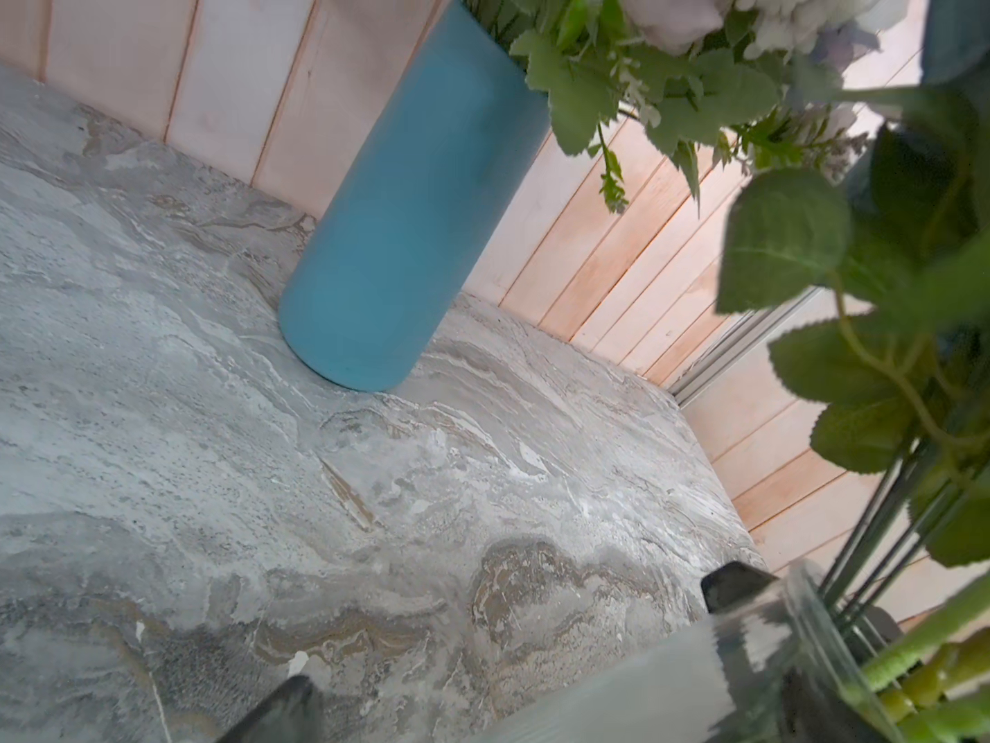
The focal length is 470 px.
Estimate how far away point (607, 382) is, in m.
0.658
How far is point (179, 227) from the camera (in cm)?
32.0
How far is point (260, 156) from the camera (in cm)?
41.9
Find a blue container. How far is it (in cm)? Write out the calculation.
Position in the image: (455, 140)
Edges: (321, 375), (504, 53)
Size in pixels = sqrt((504 - 321)**2 + (375 - 53)**2) = 370 px
Real size ~ 20.7 cm
Depth = focal length * real size / size in pixels = 470 * 20.7 / 370 = 26.3 cm
